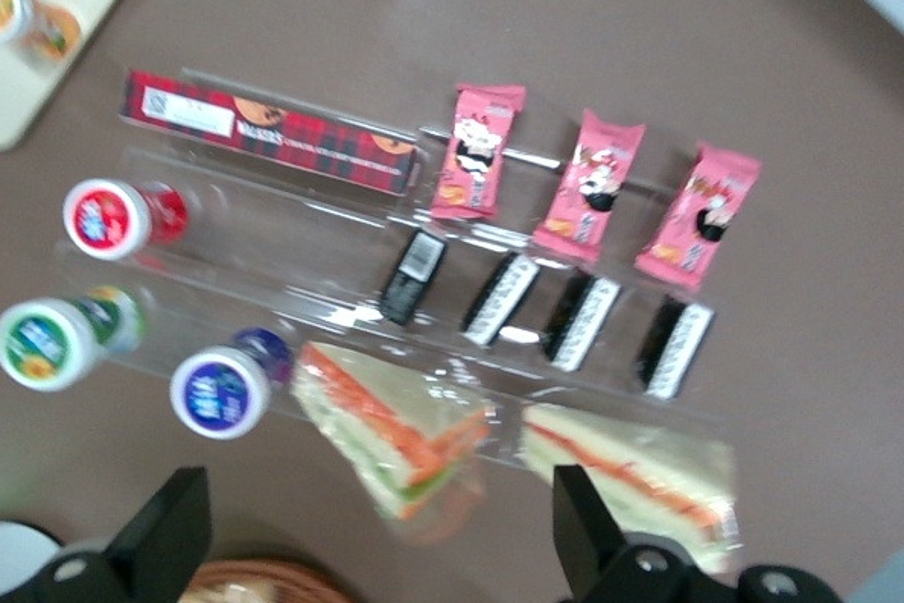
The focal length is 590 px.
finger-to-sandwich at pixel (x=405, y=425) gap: 19.6 cm
